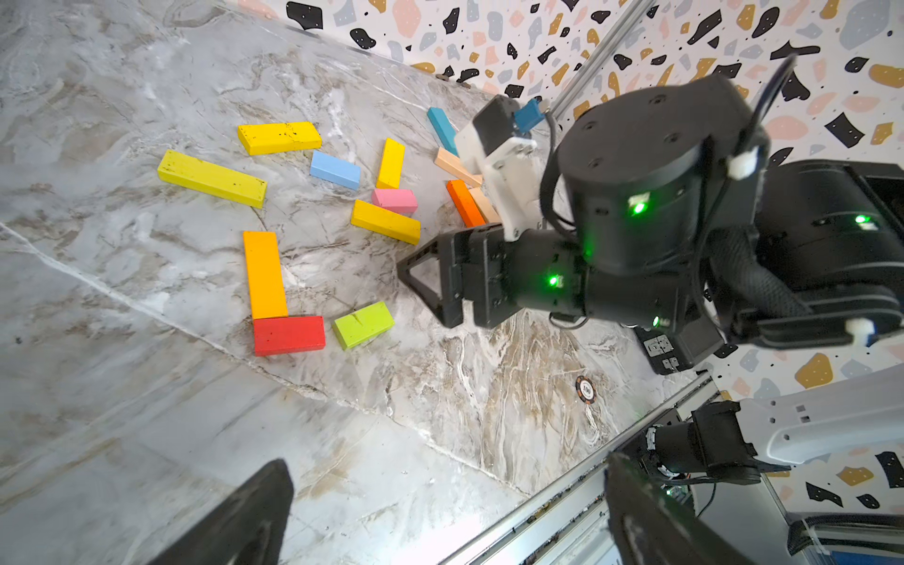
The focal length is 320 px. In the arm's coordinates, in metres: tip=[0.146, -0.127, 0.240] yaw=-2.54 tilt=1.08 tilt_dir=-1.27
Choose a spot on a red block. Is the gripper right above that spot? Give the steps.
Red block: pixel (280, 334)
Spot straight below the gripper: (312, 487)
Error right in the picture ≈ -0.053 m
Error up in the picture ≈ 0.115 m
Picture right, in the arm's axes = (cos(yaw), sin(yaw)) = (cos(-2.54), sin(-2.54)) = (-0.824, -0.566)
Picture up, in the arm's axes = (-sin(yaw), cos(yaw)) = (0.566, -0.824)
Move = error right × picture right + error up × picture up = -0.053 × (-0.824, -0.566) + 0.115 × (0.566, -0.824) = (0.109, -0.065) m
Goal = tip + move = (0.146, -0.127) + (0.109, -0.065) = (0.255, -0.192) m
Distance to move = √(0.109² + (-0.065)²) = 0.127 m
Lined up (within 0.02 m)? 0.127 ≥ 0.02, so no
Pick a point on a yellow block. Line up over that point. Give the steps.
Yellow block: pixel (186, 171)
Spot straight below the gripper: (312, 487)
Error right in the picture ≈ -0.173 m
Error up in the picture ≈ 0.256 m
Picture right, in the arm's axes = (cos(yaw), sin(yaw)) = (cos(-2.54), sin(-2.54)) = (-0.824, -0.566)
Picture up, in the arm's axes = (-sin(yaw), cos(yaw)) = (0.566, -0.824)
Move = error right × picture right + error up × picture up = -0.173 × (-0.824, -0.566) + 0.256 × (0.566, -0.824) = (0.287, -0.113) m
Goal = tip + move = (0.146, -0.127) + (0.287, -0.113) = (0.433, -0.240) m
Distance to move = √(0.287² + (-0.113)²) = 0.308 m
Lined up to begin with (within 0.02 m)? 0.308 ≥ 0.02, so no
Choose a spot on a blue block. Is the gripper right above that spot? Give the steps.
Blue block: pixel (331, 169)
Spot straight below the gripper: (312, 487)
Error right in the picture ≈ -0.047 m, ignoring height (the point only appears right of the landing spot because of the viewpoint)
Error up in the picture ≈ 0.326 m
Picture right, in the arm's axes = (cos(yaw), sin(yaw)) = (cos(-2.54), sin(-2.54)) = (-0.824, -0.566)
Picture up, in the arm's axes = (-sin(yaw), cos(yaw)) = (0.566, -0.824)
Move = error right × picture right + error up × picture up = -0.047 × (-0.824, -0.566) + 0.326 × (0.566, -0.824) = (0.223, -0.242) m
Goal = tip + move = (0.146, -0.127) + (0.223, -0.242) = (0.369, -0.369) m
Distance to move = √(0.223² + (-0.242)²) = 0.329 m
Lined up (within 0.02 m)? 0.329 ≥ 0.02, so no
